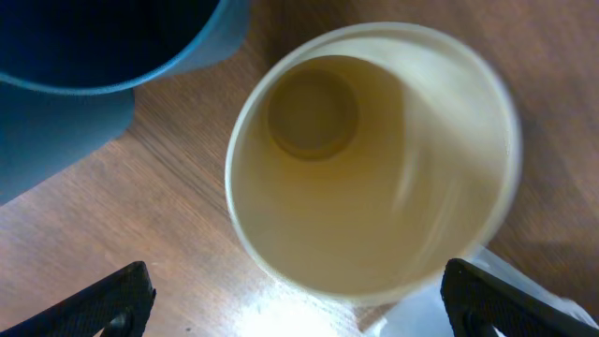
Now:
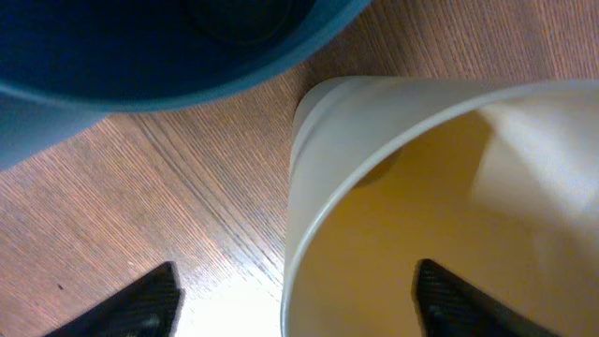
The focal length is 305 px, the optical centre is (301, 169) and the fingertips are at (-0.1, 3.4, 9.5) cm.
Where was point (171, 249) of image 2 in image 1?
[187, 245]
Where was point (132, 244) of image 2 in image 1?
[152, 246]
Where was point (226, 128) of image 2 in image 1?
[213, 131]
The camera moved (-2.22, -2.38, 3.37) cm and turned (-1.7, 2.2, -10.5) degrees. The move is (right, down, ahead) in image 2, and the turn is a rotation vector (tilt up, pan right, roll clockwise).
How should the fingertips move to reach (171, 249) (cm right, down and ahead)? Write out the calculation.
In image 1: (187, 245)
Lens distortion: small
With the camera's turn undone = (187, 245) rotated by (1.7, -2.2, 10.5) degrees = (163, 213)
Disparity in y = 213 - 249 = -36 px
Pixels from centre = 213 - 169 = 44 px
Depth = (focal length * move down - pixels from centre * move ahead) / disparity = (305 * (-2.38) - 44 * 3.37) / (-36) = (-725.9 - 148.28) / (-36) = -874.18 / (-36) = 24.3 cm
Right of the camera = (x - centre x) * depth / focal length = (171 - 301) * 24.3 / 305 = -10.4 cm
Down from the camera = (y - centre y) * depth / focal length = (249 - 169) * 24.3 / 305 = 6.4 cm
From the fingertips = (right, down, depth) - fingertips = (-10.4, 6.4, 24.3) - (-0.1, 3.4, 9.5) = (-10.3, 3.0, 14.8) cm
Between the fingers? no
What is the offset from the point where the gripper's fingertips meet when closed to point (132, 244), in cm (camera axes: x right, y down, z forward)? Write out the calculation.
In image 1: (152, 246)
Lens distortion: small
With the camera's turn undone = (152, 246) rotated by (1.7, -2.2, 10.5) degrees = (127, 208)
Disparity in y = 208 - 244 = -36 px
Pixels from centre = 208 - 169 = 39 px
Depth = (focal length * move down - pixels from centre * move ahead) / disparity = (305 * (-2.38) - 39 * 3.37) / (-36) = (-725.9 - 131.43) / (-36) = -857.33 / (-36) = 23.8 cm
Right of the camera = (x - centre x) * depth / focal length = (132 - 301) * 23.8 / 305 = -13.2 cm
Down from the camera = (y - centre y) * depth / focal length = (244 - 169) * 23.8 / 305 = 5.9 cm
From the fingertips = (right, down, depth) - fingertips = (-13.2, 5.9, 23.8) - (-0.1, 3.4, 9.5) = (-13.1, 2.5, 14.3) cm
Between the fingers? no
